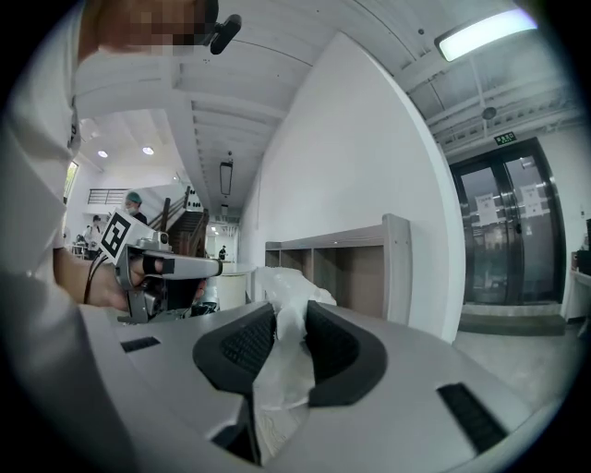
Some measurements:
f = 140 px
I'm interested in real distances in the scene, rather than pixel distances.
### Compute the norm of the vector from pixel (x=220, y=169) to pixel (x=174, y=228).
approx. 3.788 meters

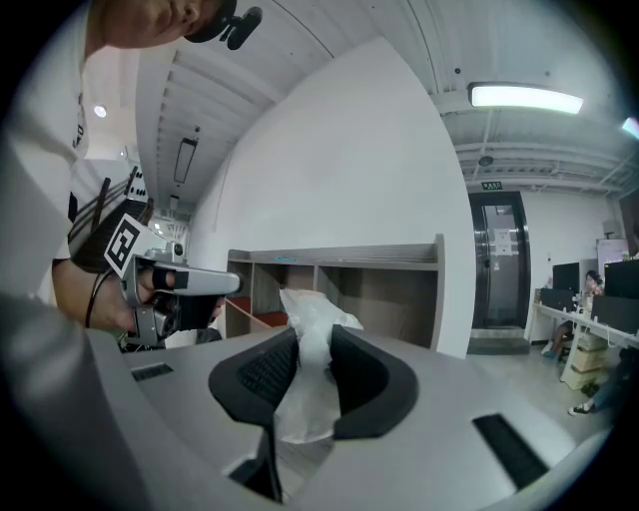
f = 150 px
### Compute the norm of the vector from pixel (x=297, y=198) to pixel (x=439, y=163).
approx. 0.547 meters

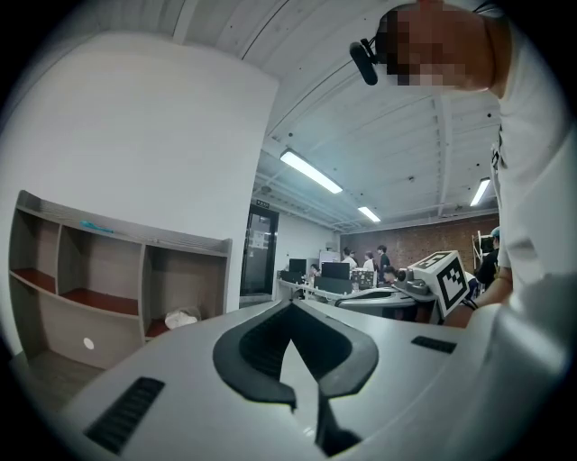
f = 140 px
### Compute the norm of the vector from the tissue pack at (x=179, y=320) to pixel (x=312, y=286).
approx. 2.643 meters

